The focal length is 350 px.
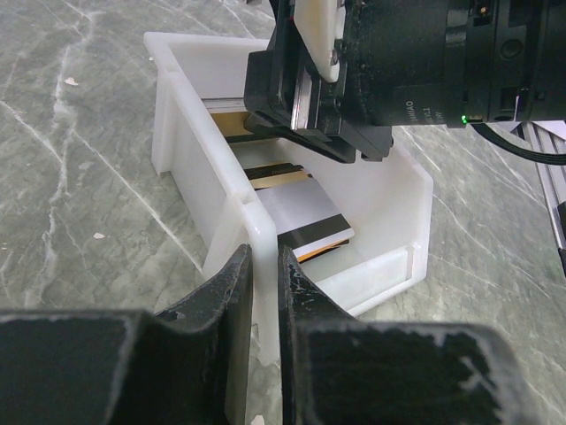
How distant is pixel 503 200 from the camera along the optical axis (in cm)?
36.9

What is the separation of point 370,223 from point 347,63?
0.13m

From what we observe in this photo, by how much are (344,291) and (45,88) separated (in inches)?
9.88

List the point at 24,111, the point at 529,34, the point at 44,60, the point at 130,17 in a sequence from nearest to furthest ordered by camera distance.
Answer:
the point at 529,34
the point at 24,111
the point at 44,60
the point at 130,17

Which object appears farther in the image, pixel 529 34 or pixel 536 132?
pixel 536 132

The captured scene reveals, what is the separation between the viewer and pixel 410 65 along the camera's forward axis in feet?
0.40

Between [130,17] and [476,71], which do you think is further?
[130,17]

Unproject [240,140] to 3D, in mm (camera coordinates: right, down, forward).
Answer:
(-31, -57, 264)

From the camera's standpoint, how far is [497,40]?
0.363 feet

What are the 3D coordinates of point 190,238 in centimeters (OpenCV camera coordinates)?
(-5.6, 1.5, 21.4)

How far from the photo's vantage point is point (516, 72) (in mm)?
113

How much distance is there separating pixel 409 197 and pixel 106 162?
0.20 metres

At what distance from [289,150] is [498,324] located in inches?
8.20

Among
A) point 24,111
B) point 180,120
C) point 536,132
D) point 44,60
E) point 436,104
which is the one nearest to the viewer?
point 436,104

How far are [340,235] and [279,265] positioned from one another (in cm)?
10.5

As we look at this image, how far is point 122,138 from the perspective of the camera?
0.798 feet

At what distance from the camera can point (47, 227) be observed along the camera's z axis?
188 millimetres

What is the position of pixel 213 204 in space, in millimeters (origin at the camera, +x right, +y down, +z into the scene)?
(-36, -6, 183)

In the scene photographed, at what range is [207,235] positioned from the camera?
0.679 feet

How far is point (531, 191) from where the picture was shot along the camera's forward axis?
40.2 cm

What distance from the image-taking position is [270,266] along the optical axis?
0.452ft

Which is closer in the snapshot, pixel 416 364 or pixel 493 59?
pixel 416 364

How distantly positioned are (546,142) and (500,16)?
0.51 metres
